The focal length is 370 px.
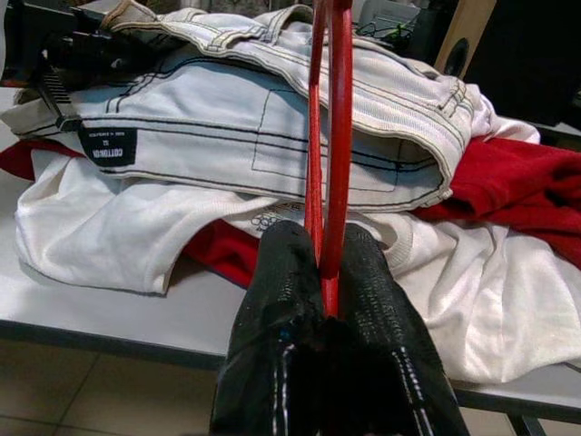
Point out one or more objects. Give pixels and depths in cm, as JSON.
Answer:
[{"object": "black label", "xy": [113, 146], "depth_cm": 21.7}]

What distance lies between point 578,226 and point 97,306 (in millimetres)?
290

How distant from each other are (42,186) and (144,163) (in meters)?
0.078

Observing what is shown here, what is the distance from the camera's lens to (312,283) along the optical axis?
6.6 cm

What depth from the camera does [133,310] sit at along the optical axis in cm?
20.9

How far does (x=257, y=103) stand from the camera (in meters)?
0.199

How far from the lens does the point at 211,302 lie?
0.224 meters

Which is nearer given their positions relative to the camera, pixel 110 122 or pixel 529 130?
pixel 110 122

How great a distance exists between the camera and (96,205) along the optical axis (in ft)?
0.743

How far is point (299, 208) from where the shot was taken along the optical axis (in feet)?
0.660

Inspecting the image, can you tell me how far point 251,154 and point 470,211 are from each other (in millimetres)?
126

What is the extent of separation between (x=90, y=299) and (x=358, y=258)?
0.193 meters

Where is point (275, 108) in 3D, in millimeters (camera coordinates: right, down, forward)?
(-8, -56, 199)

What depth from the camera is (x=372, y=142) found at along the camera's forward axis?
19.4 cm

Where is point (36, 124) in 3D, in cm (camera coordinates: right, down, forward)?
(-17.0, -5.8, 24.3)

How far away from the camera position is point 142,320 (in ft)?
0.676

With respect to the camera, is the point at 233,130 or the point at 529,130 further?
the point at 529,130
